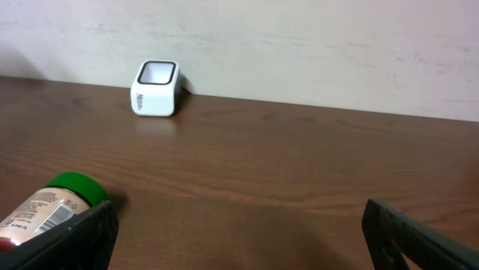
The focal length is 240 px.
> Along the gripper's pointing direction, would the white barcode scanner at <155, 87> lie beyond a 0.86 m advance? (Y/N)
N.
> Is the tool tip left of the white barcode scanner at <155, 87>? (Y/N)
N.
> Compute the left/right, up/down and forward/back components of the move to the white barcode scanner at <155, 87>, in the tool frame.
Left by 0.166 m / down by 0.045 m / forward by 0.404 m.
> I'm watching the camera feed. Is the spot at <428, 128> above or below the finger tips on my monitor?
Above.
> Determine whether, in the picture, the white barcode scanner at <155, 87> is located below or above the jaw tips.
Above.
